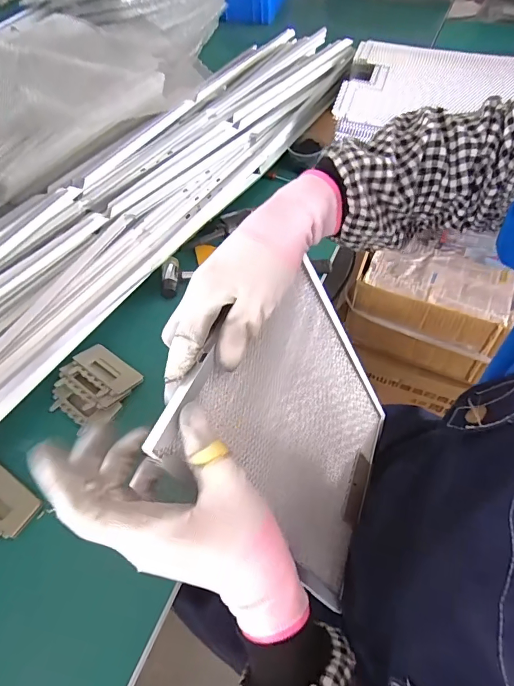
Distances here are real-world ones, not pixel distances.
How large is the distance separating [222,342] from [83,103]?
1.577ft

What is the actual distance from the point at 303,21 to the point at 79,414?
1.163 meters

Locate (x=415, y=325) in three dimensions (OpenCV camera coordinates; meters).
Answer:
(0.284, -0.031, 0.725)

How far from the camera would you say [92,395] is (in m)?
0.491

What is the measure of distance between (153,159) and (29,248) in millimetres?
219

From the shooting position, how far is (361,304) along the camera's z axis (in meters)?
0.754

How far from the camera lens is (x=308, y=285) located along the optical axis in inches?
17.02

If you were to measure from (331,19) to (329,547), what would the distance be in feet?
4.121

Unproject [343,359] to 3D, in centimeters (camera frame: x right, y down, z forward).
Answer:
(10.6, 2.0, 49.6)

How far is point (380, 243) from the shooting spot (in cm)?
33.2

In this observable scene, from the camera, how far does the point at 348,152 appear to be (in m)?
0.292

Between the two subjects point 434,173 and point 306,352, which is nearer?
point 434,173

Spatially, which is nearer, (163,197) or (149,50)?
(163,197)

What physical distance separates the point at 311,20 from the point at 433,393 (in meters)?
1.016

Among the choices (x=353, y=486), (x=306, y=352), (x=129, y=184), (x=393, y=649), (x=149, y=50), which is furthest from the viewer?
(x=149, y=50)

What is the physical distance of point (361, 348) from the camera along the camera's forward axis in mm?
836

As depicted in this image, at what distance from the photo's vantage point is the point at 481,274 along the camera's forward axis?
0.796 meters

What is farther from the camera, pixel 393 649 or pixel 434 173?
pixel 434 173

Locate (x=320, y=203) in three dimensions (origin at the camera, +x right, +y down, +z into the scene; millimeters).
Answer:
(47, -102, 297)

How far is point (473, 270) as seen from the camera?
80.0 centimetres

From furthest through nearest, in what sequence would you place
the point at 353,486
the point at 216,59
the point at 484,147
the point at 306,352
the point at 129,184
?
the point at 216,59
the point at 129,184
the point at 353,486
the point at 306,352
the point at 484,147

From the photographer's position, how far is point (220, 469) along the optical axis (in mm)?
245

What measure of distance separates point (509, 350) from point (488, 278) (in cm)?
56.3
